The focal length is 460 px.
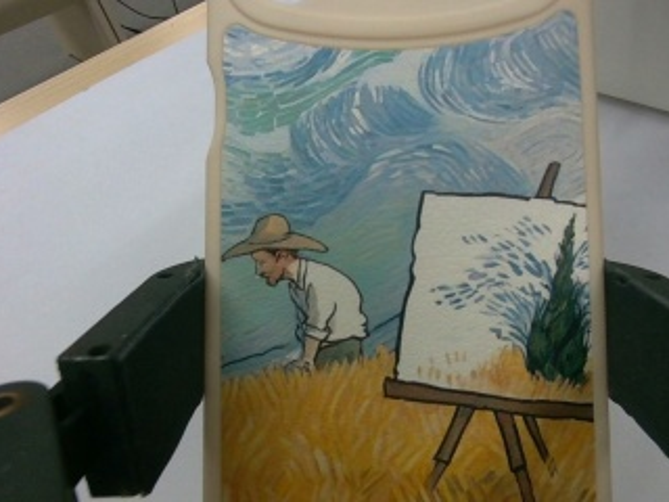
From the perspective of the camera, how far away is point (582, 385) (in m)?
0.078

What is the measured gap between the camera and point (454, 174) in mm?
81

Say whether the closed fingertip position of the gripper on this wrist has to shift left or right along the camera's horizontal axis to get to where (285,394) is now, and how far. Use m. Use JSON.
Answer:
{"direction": "left", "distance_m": 0.026}

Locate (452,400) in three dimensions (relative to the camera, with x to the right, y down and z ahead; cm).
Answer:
(2.1, 2.6, 7.8)

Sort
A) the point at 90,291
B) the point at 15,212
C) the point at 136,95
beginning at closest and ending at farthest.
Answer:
the point at 90,291, the point at 15,212, the point at 136,95

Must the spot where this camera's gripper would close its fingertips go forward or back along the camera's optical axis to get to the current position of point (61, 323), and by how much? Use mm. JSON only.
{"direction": "forward", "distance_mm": 115}

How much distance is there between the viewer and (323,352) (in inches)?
3.13

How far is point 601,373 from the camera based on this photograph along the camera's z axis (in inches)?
3.10

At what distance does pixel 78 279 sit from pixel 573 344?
242mm

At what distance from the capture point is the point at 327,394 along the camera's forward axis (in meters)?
0.079

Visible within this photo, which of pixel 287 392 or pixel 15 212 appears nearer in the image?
pixel 287 392

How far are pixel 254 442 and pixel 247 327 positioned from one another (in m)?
0.020

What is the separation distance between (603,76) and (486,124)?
237 mm

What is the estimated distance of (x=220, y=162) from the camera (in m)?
0.086

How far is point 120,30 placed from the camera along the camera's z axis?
156.1 cm

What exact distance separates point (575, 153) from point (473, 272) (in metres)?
0.029

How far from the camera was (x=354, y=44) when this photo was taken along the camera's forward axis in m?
0.084

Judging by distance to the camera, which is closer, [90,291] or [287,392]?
[287,392]

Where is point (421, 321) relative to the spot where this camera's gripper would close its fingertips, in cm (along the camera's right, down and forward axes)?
(-0.2, 0.5, -3.4)

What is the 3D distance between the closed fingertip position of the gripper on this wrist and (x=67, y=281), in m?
0.204

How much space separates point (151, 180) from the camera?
11.31 inches

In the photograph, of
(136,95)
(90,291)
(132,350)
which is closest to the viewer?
(132,350)

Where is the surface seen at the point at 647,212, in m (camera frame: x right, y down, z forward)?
(0.157, -0.019, 0.217)

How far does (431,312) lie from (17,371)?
213 mm

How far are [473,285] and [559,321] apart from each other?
0.054ft

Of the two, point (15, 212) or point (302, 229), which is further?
point (15, 212)

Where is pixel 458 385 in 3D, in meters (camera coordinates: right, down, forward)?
(0.022, 0.023, 0.077)
